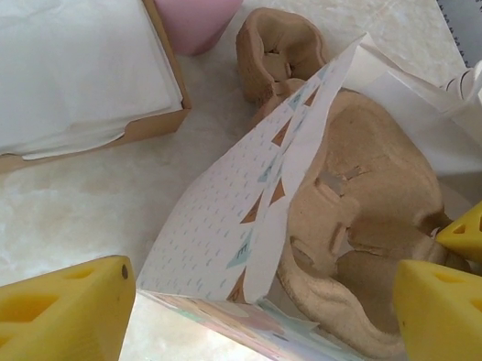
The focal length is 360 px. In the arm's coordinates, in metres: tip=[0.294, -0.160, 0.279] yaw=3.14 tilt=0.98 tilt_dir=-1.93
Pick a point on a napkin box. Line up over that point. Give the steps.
Napkin box: at (167, 123)
Spot straight below the gripper: (118, 299)
Offset right in the image ≈ 0.014 m
Offset up in the image ≈ 0.157 m
Image right, in the arm's axes = (cos(yaw), sin(yaw)) = (cos(3.14), sin(3.14)) = (-1.000, 0.002)
Image up, in the arm's axes = (-sin(yaw), cos(yaw)) = (-0.002, -1.000)
Move = offset right * image right + offset up * image up = 0.014 * (-1.000, 0.002) + 0.157 * (-0.002, -1.000) = (-0.014, -0.157) m
Goal = tip + move = (0.294, -0.160) + (-0.014, -0.157) = (0.280, -0.317) m
Length of the move = sqrt((-0.014)^2 + (-0.157)^2) = 0.158 m
Already lined up (within 0.02 m)? 0.158 >= 0.02, so no
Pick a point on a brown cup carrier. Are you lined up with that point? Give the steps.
Brown cup carrier: at (366, 210)
Spot straight below the gripper: (118, 299)
Offset right in the image ≈ 0.094 m
Offset up in the image ≈ 0.043 m
Image right, in the arm's axes = (cos(yaw), sin(yaw)) = (cos(3.14), sin(3.14)) = (-1.000, 0.002)
Image up, in the arm's axes = (-sin(yaw), cos(yaw)) = (-0.002, -1.000)
Move = offset right * image right + offset up * image up = 0.094 * (-1.000, 0.002) + 0.043 * (-0.002, -1.000) = (-0.094, -0.043) m
Goal = tip + move = (0.294, -0.160) + (-0.094, -0.043) = (0.200, -0.203) m
Length of the move = sqrt((-0.094)^2 + (-0.043)^2) = 0.103 m
Lined up (within 0.02 m)? 0.103 >= 0.02, so no
